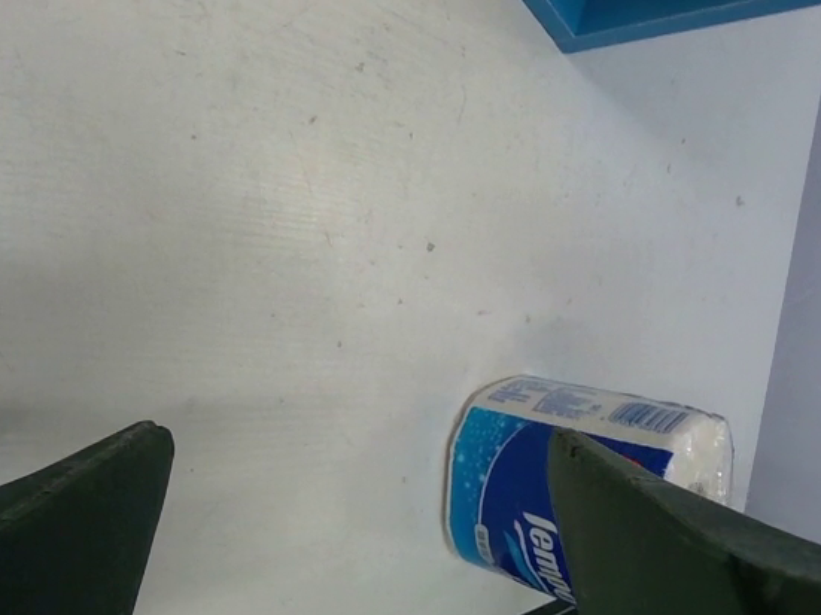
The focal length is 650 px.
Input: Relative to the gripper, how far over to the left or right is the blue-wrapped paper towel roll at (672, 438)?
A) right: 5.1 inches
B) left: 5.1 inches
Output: A
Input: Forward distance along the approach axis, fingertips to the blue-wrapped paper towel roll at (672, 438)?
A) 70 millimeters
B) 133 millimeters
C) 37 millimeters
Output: A
